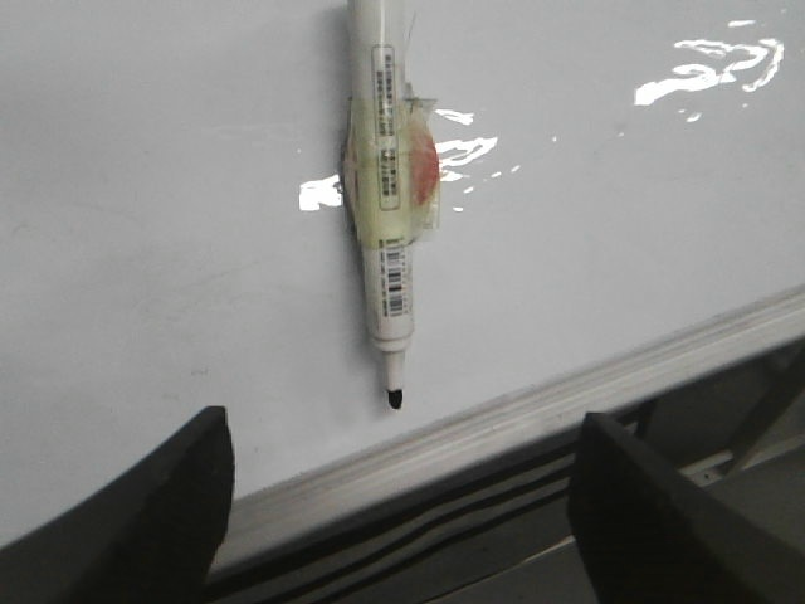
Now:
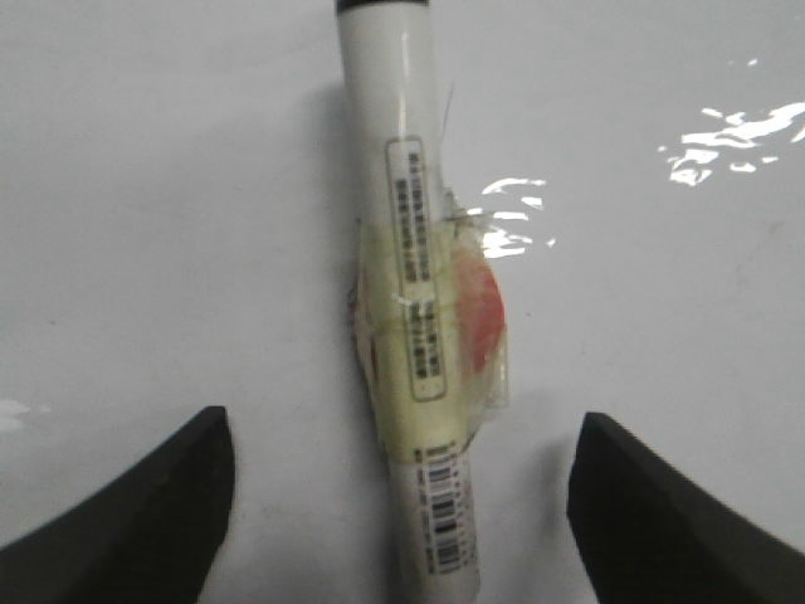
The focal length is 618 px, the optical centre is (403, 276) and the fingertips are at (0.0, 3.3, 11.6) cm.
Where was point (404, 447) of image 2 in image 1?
[373, 238]
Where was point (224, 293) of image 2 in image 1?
[258, 142]
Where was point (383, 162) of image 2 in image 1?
[369, 60]
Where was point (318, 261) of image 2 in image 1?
[322, 126]
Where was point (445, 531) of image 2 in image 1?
[395, 290]
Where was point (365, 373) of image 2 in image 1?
[349, 198]
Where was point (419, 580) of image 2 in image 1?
[377, 321]
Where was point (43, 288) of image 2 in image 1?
[140, 129]
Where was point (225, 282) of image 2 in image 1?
[259, 134]
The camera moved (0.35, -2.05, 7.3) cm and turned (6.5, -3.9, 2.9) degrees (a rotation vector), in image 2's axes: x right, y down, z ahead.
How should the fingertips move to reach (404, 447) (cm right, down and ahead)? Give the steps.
Match in image 1: (373, 238)
Lens distortion: small
Without the rotation = (373, 238) rotated by (-6.5, 3.9, -2.9) degrees = (415, 309)
Disparity in y = 309 - 447 = -138 px
Pixels from centre = 309 - 276 = 33 px
Depth = (focal length * move down - pixels from centre * move ahead) / disparity = (618 * (-2.05) - 33 * 7.3) / (-138) = (-1266.9 - 240.9) / (-138) = -1507.8 / (-138) = 10.9 cm
Right of the camera = (x - centre x) * depth / focal length = (404 - 403) * 10.9 / 618 = 0.0 cm
Down from the camera = (y - centre y) * depth / focal length = (447 - 276) * 10.9 / 618 = 3.0 cm
Offset = (right, down, depth) - fingertips = (0.0, 3.0, 10.9) - (0.0, 3.3, 11.6) = (0.0, -0.3, -0.7) cm
Between the fingers? yes
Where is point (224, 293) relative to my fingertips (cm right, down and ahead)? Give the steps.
Match in image 1: (258, 142)
Lens distortion: small
Without the rotation = (258, 142) rotated by (-6.5, 3.9, -2.9) degrees = (299, 221)
Disparity in x = 299 - 224 = 75 px
Pixels from centre = 299 - 403 = -104 px
Depth = (focal length * move right - pixels from centre * move ahead) / disparity = (618 * 0.35 - (-104) * 7.3) / 75 = (216.3 - (-759.2)) / 75 = 975.5 / 75 = 13.0 cm
Right of the camera = (x - centre x) * depth / focal length = (224 - 403) * 13.0 / 618 = -3.8 cm
Down from the camera = (y - centre y) * depth / focal length = (293 - 276) * 13.0 / 618 = 0.4 cm
Offset = (right, down, depth) - fingertips = (-3.8, 0.4, 13.0) - (0.0, 3.3, 11.6) = (-3.8, -2.9, 1.4) cm
Between the fingers? no
